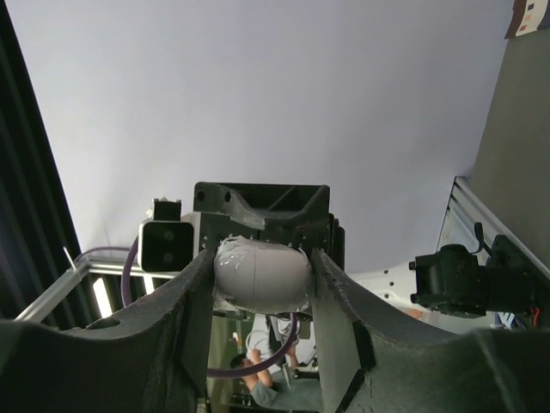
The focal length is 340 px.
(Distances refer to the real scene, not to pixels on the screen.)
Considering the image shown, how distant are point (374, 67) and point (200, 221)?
20.49 inches

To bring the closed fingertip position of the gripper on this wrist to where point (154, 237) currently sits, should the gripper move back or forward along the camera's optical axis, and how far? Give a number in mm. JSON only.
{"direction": "forward", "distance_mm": 121}

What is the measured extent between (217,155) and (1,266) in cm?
218.0

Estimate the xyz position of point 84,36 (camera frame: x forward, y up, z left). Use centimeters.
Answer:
(66.3, 34.4, 37.9)

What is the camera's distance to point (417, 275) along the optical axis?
1.505 ft

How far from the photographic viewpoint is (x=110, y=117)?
735 millimetres

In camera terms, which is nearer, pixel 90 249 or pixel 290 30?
pixel 290 30

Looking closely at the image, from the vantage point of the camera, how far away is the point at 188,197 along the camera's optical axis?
80.8 cm

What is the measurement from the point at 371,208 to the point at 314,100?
27.6 centimetres

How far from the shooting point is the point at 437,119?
0.66 m

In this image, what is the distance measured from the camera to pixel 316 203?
19.5 cm

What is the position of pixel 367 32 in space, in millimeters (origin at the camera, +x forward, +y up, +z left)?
(604, 320, -167)

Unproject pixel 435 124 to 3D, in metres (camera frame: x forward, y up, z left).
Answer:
(0.662, 0.168, -0.317)

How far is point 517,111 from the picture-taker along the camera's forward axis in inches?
19.94

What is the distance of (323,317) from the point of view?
0.08 metres

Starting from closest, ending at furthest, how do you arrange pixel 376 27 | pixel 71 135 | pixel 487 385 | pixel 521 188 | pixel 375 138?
pixel 487 385
pixel 521 188
pixel 376 27
pixel 375 138
pixel 71 135

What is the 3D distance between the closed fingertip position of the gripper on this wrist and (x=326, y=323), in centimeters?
7.8

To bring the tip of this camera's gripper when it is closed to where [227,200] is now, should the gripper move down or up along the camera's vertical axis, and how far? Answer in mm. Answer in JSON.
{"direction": "up", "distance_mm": 26}

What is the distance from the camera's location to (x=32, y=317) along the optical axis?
0.75 metres

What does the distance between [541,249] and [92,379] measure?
555 mm

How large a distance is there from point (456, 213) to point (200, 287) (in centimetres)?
73.2

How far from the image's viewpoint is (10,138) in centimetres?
207.9

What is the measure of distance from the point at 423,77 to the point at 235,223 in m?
0.55

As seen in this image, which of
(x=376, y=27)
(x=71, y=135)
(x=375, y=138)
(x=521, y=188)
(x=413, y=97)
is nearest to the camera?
(x=521, y=188)

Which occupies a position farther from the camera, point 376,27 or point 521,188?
point 376,27

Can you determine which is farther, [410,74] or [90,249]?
[90,249]

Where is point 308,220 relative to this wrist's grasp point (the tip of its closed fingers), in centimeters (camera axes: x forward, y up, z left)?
(3.2, 1.4, -2.2)
